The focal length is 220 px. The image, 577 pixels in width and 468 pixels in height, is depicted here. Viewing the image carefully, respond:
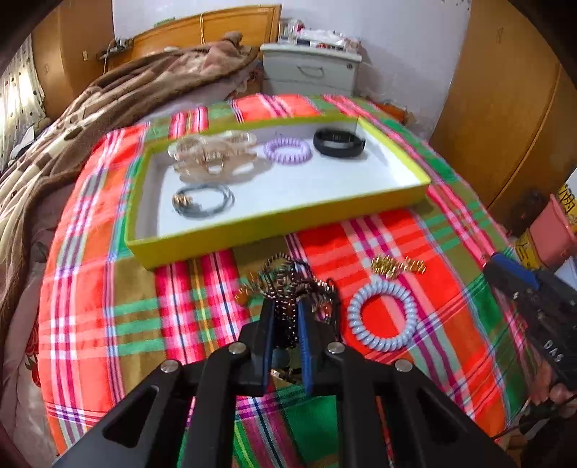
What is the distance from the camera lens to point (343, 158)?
0.786 feet

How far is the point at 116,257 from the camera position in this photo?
15.6 cm

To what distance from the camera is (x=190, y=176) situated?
19.9cm

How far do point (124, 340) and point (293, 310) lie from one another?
0.414 ft

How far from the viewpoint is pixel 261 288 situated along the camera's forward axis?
0.148m

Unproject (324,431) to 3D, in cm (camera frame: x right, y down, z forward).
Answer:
(2.4, 11.2, 9.9)

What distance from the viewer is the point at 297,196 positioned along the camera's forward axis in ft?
0.658

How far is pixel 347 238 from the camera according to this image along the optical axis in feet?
0.595

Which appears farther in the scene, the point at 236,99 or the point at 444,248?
the point at 236,99

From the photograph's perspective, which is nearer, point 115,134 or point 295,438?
point 295,438

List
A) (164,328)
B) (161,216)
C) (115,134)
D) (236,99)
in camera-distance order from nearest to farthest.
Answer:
(164,328) < (161,216) < (115,134) < (236,99)

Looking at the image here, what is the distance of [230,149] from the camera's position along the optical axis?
0.631 ft

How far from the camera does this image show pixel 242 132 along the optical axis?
0.205m

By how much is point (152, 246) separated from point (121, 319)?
0.065m

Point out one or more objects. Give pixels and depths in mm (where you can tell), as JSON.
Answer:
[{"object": "dark beaded chain necklace", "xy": [285, 284]}, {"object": "gold chain", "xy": [397, 268]}, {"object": "black watch band", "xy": [339, 143]}, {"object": "yellow-green tray", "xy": [274, 230], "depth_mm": 166}, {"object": "pale blue coil tie", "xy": [383, 315]}, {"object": "grey bracelet", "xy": [204, 201]}]

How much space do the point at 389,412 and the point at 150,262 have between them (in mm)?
172

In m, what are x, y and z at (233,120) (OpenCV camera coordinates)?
(-0.075, -0.183, 0.277)

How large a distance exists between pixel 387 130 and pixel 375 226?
234mm
